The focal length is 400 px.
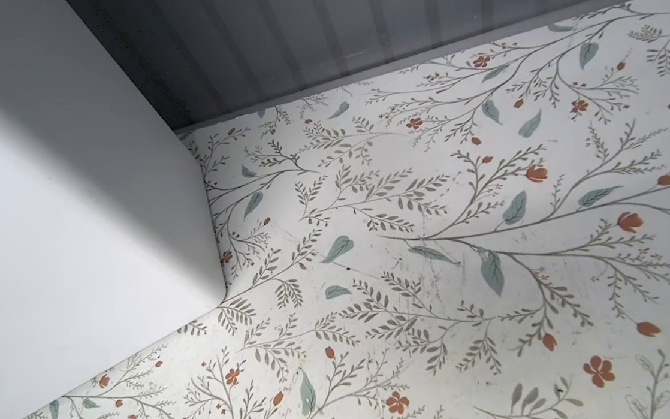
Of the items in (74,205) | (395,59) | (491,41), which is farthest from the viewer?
(395,59)

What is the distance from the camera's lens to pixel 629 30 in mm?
368

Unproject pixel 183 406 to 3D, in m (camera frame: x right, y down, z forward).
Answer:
(-0.123, 0.151, 0.322)

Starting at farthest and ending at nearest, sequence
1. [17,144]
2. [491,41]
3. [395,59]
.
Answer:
[395,59] → [491,41] → [17,144]

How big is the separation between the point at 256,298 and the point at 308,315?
0.187ft

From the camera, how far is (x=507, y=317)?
0.27 meters

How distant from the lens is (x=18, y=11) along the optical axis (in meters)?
0.28

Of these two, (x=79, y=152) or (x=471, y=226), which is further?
(x=471, y=226)

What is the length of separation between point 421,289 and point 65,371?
1.007ft

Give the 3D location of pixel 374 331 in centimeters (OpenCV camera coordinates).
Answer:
(3.0, 8.8, 29.7)

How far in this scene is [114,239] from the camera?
0.27 meters

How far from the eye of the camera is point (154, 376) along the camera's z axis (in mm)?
348

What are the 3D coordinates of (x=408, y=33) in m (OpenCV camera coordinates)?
(0.084, -0.183, 0.475)

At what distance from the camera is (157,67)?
52.3cm

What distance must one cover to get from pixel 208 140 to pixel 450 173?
30.5 centimetres

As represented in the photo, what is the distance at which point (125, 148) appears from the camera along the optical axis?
0.32 metres

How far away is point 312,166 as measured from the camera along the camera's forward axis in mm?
422

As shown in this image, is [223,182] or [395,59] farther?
[395,59]

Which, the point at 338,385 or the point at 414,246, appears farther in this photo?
the point at 414,246

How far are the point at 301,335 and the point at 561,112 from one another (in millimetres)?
282

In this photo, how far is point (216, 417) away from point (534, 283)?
257mm

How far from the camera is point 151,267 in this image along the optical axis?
30.0 centimetres

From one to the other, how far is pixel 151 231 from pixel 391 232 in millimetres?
184
